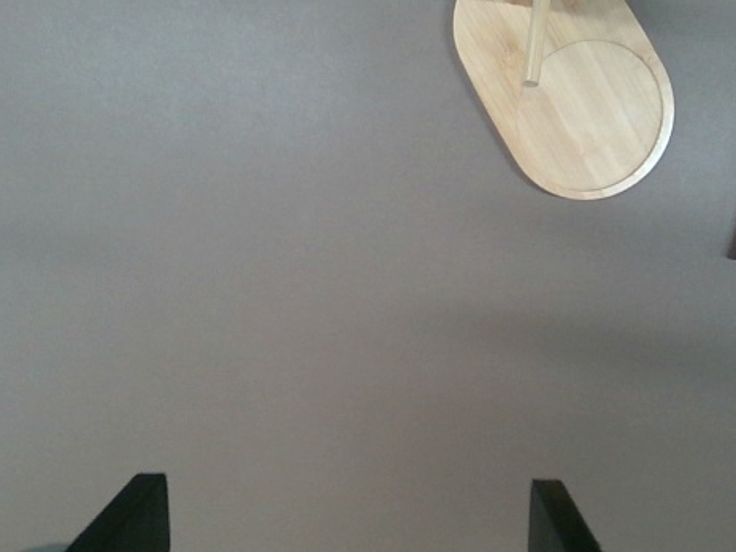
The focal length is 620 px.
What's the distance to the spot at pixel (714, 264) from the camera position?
around 52.7 centimeters

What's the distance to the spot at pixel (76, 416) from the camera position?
around 60.2 centimeters

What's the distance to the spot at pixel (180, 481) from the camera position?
around 61.0 centimeters

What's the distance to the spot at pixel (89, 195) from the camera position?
around 55.2 centimeters

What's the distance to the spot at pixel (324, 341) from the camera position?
around 56.8 centimeters

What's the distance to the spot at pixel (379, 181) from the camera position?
around 53.2 centimeters

